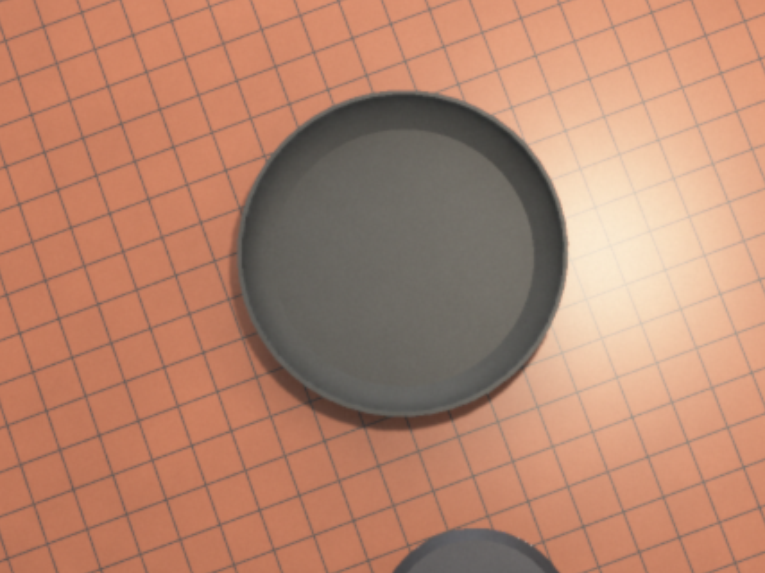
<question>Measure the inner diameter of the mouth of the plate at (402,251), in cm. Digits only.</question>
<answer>12.7</answer>
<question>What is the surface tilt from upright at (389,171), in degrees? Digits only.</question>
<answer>90</answer>
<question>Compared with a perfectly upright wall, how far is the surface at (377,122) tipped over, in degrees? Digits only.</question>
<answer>64</answer>
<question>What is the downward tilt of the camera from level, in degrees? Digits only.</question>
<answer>81</answer>
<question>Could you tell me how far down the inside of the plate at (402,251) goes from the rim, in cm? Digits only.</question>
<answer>1.3</answer>
